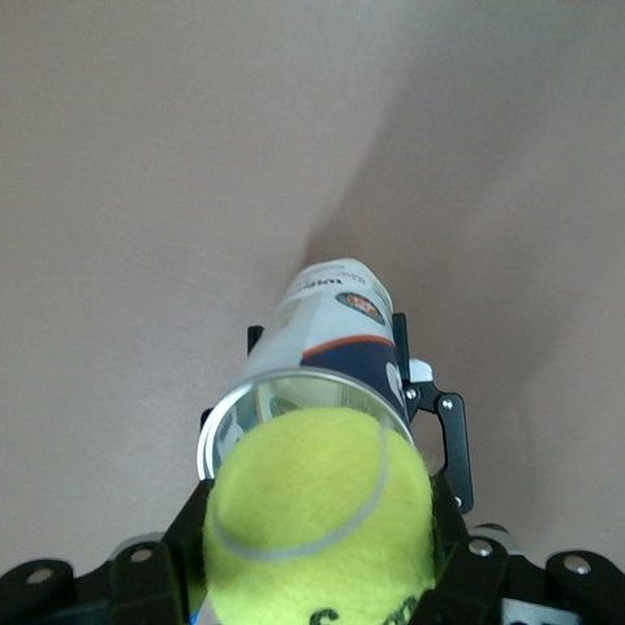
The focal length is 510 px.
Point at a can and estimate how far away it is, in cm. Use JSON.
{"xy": [326, 352], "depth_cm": 18.3}
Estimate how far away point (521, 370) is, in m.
0.393
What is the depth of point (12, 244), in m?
0.352
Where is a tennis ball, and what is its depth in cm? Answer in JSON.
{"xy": [318, 526], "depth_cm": 11.8}
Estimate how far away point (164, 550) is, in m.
0.113
